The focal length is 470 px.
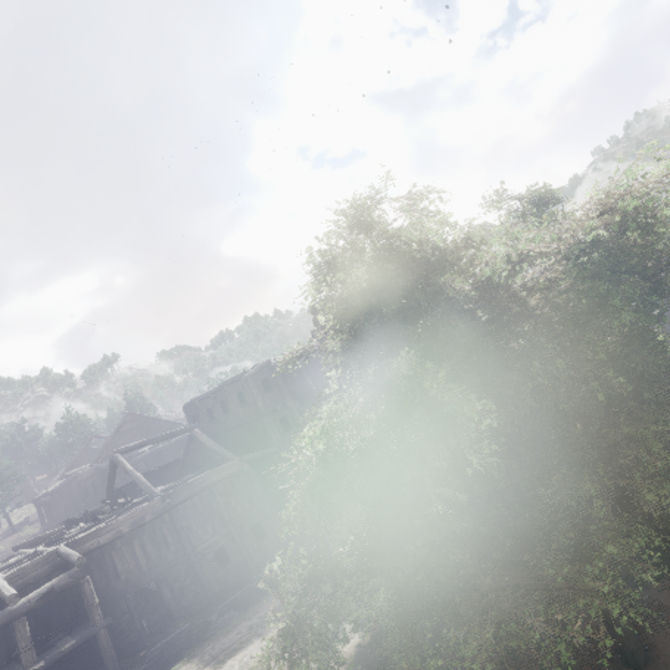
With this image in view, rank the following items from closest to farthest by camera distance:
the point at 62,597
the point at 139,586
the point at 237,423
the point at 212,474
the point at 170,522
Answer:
the point at 62,597 → the point at 139,586 → the point at 170,522 → the point at 212,474 → the point at 237,423

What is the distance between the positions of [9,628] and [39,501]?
27136mm

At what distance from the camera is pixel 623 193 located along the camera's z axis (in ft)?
17.1

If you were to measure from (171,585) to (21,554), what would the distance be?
31.4 feet

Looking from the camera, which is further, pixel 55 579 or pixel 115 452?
pixel 115 452

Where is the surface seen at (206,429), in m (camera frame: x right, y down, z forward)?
(-9.23, 6.92, 35.16)

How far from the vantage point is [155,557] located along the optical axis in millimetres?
23490

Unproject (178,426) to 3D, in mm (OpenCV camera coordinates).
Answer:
(-14655, 8718, 45892)

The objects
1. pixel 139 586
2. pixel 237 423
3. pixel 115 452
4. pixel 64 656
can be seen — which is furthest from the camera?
pixel 237 423

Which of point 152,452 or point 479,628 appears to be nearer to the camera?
point 479,628

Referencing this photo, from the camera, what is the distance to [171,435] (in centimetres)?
3043

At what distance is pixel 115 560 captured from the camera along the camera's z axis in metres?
22.5

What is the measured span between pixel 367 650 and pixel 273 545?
1373cm

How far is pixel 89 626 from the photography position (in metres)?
19.6

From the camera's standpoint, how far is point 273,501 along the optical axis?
35.5 metres

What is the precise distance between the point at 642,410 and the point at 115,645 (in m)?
23.5

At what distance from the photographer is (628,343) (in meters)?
7.67

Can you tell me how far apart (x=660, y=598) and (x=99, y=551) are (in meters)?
21.9

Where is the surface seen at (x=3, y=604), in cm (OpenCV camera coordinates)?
(-1299, 1065, 1965)

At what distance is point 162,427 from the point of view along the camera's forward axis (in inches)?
1765

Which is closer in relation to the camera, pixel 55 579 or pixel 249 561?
pixel 55 579

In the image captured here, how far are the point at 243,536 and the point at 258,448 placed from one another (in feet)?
20.2

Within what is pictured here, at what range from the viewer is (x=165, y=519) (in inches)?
961
